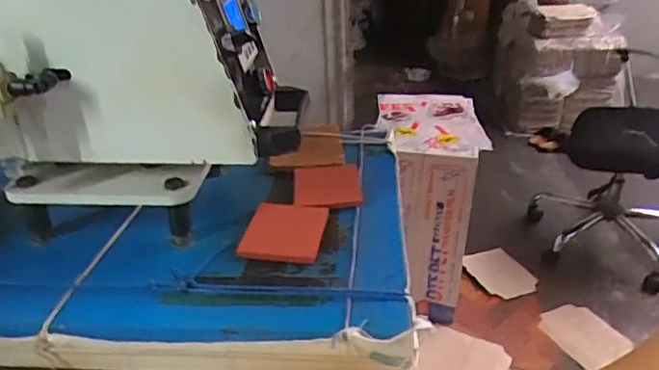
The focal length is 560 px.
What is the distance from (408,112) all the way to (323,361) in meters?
1.534

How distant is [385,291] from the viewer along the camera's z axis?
50.0cm

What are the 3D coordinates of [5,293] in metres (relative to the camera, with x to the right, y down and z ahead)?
(-0.297, 0.099, 0.511)

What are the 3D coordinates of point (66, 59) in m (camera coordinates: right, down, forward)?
(-0.226, -0.108, 0.480)

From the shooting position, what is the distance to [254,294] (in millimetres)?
500

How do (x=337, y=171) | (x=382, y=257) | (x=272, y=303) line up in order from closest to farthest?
1. (x=272, y=303)
2. (x=382, y=257)
3. (x=337, y=171)

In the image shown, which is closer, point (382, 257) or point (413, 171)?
point (382, 257)

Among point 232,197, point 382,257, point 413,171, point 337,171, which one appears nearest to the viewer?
point 382,257

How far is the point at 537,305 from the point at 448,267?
43.5cm

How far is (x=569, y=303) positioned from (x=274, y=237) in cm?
182.2

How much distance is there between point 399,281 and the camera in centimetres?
51.2

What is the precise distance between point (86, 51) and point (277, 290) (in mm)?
264

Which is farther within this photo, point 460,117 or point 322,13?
point 460,117

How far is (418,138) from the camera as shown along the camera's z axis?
5.697ft

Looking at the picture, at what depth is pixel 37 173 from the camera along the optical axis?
1.844 feet

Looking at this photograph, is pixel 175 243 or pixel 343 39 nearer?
pixel 175 243

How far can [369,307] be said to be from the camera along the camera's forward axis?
48.4 cm

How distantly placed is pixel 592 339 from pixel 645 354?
1.806 meters

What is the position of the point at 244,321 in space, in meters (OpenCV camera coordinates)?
(-0.072, 0.115, 0.469)

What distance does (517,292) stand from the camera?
2.143 m

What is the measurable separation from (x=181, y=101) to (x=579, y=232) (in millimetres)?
2107

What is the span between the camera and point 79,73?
1.601 feet

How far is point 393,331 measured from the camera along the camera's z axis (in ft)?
1.511
